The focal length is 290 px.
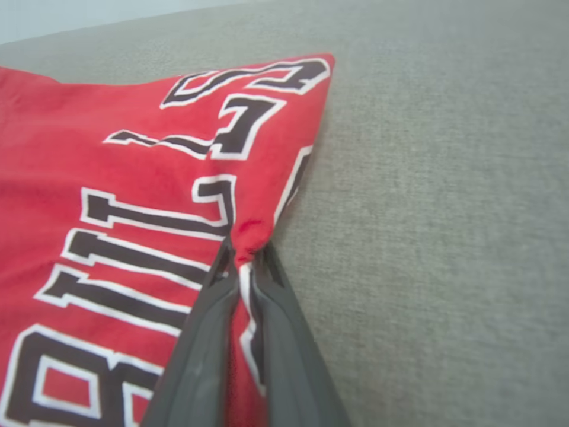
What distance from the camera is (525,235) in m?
0.093

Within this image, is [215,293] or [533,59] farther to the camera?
[533,59]

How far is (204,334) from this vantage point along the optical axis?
61 millimetres

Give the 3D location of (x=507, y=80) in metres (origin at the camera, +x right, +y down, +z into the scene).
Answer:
(0.101, -0.060, 0.138)

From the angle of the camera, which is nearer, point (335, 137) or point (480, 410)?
point (480, 410)

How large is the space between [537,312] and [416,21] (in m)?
0.181

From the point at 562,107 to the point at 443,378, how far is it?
0.401ft

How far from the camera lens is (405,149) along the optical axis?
0.384 ft

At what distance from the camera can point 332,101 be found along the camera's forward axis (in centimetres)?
13.9

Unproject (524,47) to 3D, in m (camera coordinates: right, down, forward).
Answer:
(0.123, -0.085, 0.154)

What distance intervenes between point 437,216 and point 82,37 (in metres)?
0.345

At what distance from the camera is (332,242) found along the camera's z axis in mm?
98

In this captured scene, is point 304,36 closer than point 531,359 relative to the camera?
No

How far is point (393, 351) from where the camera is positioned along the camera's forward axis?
7.9 centimetres

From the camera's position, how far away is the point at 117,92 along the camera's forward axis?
14.7 cm

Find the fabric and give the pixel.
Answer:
(248,234)

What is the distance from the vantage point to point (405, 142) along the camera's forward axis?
11.9 centimetres

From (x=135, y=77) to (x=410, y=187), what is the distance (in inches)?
7.02
